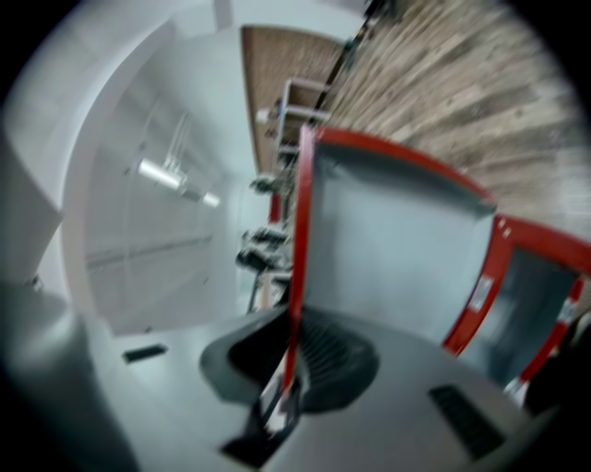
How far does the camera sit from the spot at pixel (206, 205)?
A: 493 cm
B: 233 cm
A
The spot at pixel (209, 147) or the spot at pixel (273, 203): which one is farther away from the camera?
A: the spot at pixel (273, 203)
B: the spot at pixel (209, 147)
A
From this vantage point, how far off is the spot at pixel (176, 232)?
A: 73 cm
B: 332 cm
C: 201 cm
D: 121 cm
B
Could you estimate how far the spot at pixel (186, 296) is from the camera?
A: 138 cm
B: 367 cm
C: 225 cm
B
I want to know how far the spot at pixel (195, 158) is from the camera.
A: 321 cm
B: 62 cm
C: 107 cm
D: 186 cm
A
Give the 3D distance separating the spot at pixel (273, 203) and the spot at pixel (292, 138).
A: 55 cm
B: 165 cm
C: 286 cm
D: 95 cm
C
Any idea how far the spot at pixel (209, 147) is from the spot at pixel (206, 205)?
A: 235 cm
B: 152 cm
A
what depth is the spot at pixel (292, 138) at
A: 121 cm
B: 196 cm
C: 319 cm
C
